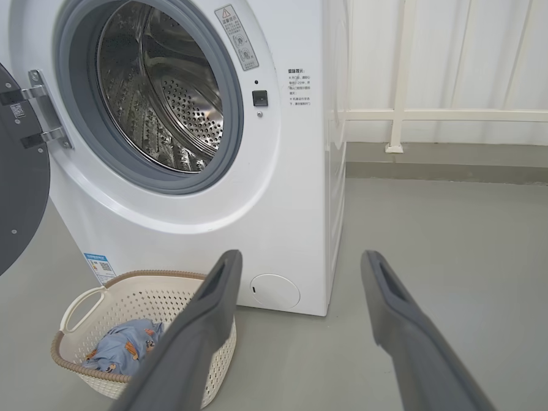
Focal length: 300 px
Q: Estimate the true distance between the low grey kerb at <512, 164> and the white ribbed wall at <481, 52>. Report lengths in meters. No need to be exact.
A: roughly 0.40 meters
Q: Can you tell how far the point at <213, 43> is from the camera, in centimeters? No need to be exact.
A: roughly 40 centimeters
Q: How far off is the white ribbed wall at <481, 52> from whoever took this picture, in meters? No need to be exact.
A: roughly 0.97 meters
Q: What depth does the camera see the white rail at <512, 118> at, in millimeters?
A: roughly 999 millimeters
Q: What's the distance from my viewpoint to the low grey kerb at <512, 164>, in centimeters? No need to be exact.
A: roughly 101 centimeters
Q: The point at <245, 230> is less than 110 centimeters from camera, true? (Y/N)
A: Y
